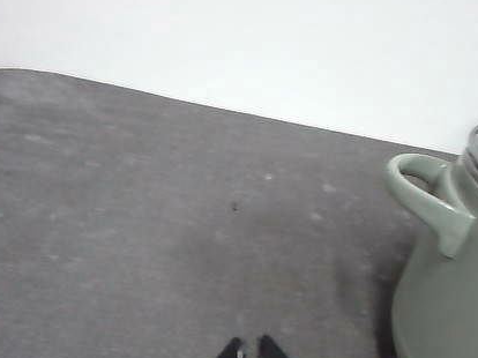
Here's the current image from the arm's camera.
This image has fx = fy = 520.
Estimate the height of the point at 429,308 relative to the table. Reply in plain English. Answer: Its height is 6.8 cm.
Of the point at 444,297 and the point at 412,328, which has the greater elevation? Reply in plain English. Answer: It's the point at 444,297.
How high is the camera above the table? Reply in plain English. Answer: It's 22.0 cm up.
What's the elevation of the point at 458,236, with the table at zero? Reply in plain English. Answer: It's 11.2 cm up.
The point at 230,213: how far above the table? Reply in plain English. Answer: It's 0.0 cm up.
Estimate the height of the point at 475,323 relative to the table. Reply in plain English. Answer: It's 8.5 cm up.
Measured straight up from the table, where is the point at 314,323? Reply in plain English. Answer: It's 0.0 cm up.
